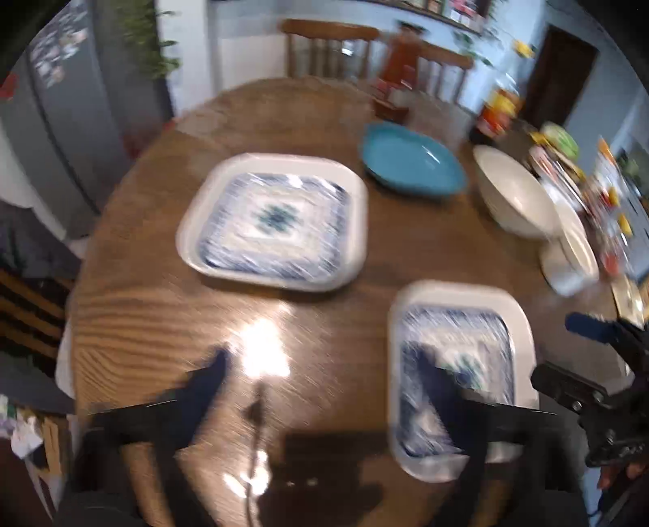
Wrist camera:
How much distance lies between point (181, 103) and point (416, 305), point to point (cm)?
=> 142.8
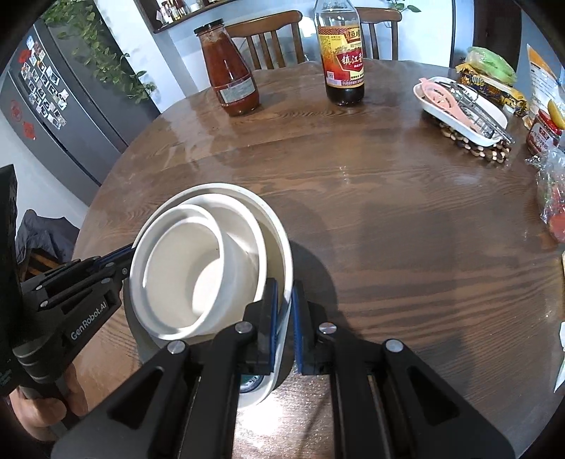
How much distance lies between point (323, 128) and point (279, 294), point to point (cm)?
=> 24.5
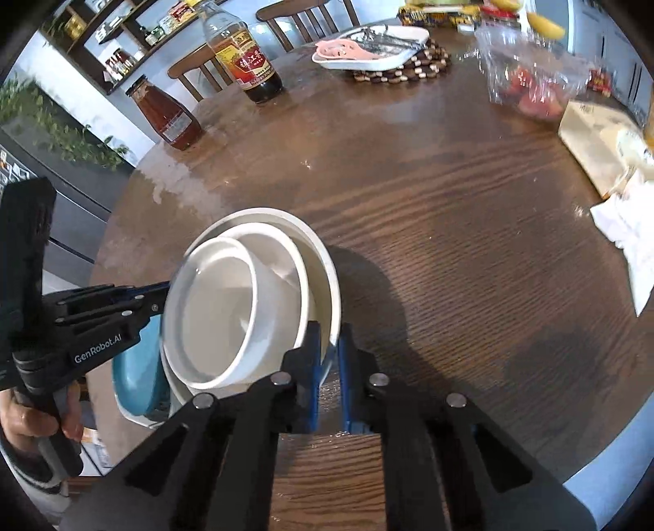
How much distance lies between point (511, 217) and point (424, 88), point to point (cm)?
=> 20.0
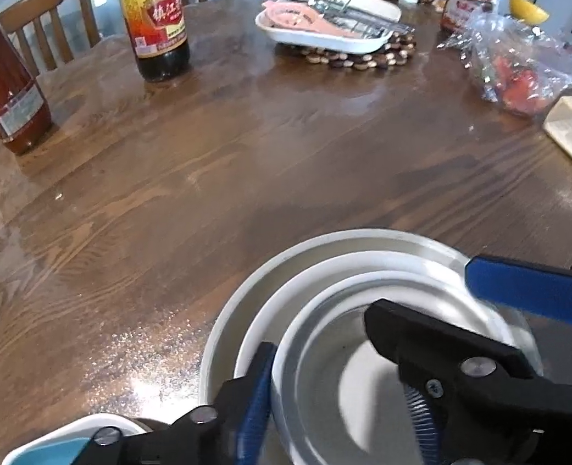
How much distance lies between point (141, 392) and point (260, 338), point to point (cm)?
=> 10.3
